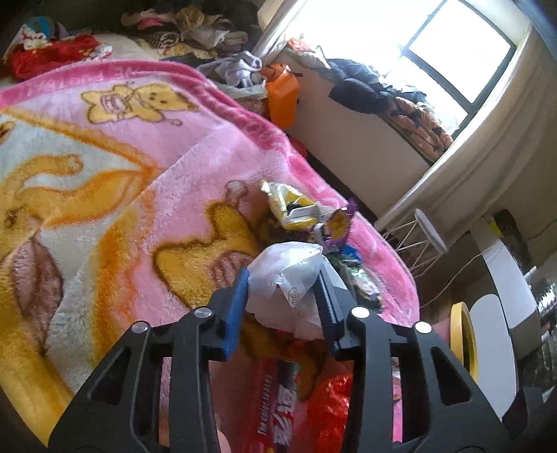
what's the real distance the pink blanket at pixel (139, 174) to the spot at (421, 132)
1484 millimetres
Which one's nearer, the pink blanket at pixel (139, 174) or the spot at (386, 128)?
The pink blanket at pixel (139, 174)
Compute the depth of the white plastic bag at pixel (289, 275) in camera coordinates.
103 millimetres
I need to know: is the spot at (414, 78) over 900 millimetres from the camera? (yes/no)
Yes
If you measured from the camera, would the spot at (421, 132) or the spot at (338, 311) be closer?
The spot at (338, 311)
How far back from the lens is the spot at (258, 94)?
1110 millimetres
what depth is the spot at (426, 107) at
1043 millimetres
